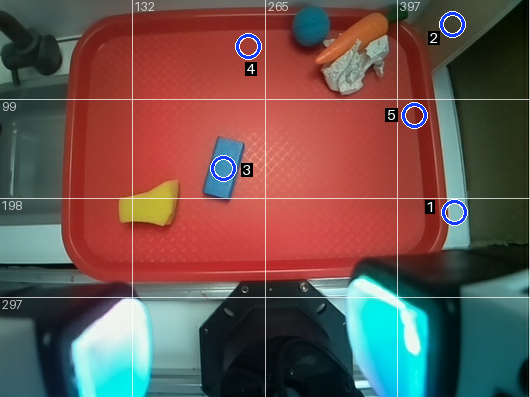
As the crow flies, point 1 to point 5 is 120 mm.
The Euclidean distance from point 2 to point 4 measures 219 mm.
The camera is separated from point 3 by 280 mm.
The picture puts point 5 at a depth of 305 mm.
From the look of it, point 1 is 298 mm from the camera.
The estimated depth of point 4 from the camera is 308 mm.
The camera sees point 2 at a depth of 256 mm.
